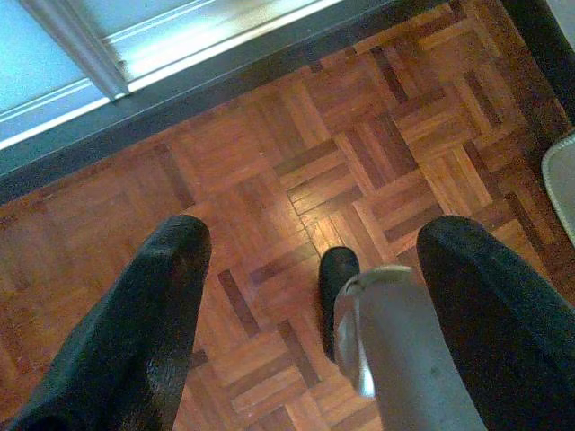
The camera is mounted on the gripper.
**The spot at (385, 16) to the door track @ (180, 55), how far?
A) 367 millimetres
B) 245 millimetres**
A

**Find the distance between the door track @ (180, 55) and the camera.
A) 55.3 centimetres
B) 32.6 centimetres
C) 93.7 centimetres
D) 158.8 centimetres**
A

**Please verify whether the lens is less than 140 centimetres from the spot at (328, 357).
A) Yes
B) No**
A

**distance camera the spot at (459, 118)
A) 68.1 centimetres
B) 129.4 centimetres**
A

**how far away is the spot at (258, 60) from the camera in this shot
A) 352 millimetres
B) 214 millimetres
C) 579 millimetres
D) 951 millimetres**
C

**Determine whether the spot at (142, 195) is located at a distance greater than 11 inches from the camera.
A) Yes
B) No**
A

